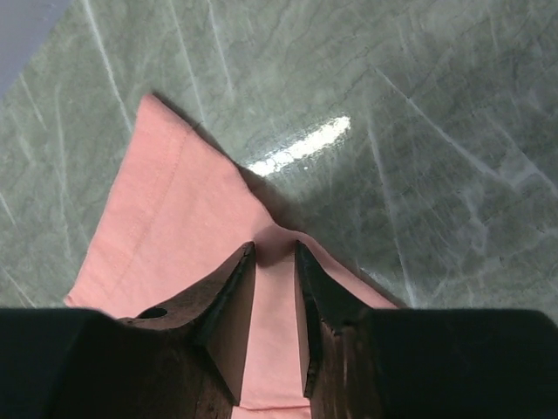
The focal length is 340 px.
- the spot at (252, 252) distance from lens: 14 cm.
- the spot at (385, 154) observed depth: 12 cm.
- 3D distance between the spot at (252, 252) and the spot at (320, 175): 4 cm.
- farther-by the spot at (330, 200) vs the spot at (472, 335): 10 cm.
